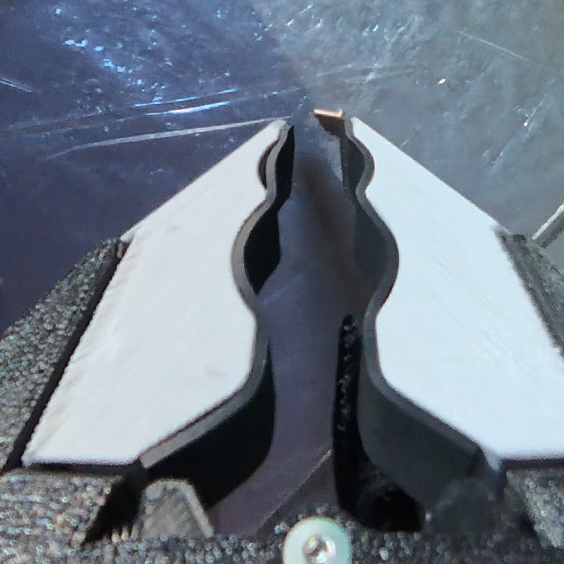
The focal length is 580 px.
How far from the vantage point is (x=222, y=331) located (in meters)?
0.081

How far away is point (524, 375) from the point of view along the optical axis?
7.3 cm

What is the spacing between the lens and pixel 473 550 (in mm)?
56

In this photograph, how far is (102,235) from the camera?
17.1cm

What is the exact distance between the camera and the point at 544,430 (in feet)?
0.222

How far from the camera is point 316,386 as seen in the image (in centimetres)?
16.6
